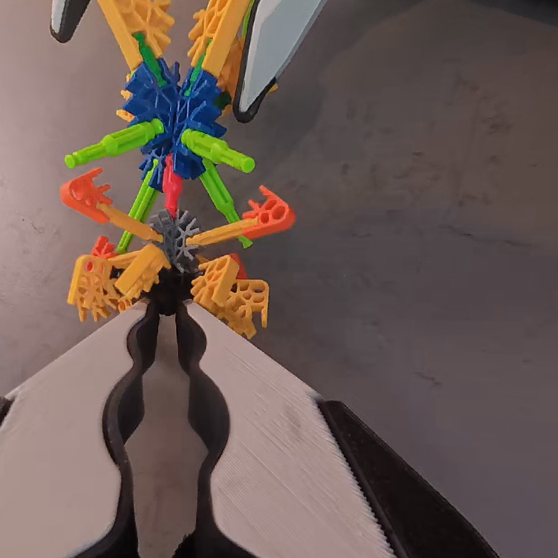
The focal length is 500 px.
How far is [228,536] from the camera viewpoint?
2.59 inches

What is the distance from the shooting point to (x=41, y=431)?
0.079m

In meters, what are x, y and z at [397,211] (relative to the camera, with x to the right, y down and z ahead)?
(0.043, -0.023, 0.218)

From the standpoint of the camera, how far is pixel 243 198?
21.0 centimetres

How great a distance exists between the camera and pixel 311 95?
24.8 centimetres

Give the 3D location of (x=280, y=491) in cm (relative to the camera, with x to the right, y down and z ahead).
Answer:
(0.0, 3.4, 7.6)

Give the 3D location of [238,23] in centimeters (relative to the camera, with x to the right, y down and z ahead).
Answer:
(-1.4, -7.4, 16.5)

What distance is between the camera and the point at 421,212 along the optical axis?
0.721 feet

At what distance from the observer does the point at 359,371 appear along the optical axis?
0.583ft

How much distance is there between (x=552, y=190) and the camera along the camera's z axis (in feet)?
0.771

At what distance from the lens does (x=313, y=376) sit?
174 millimetres

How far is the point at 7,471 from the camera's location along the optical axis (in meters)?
0.070
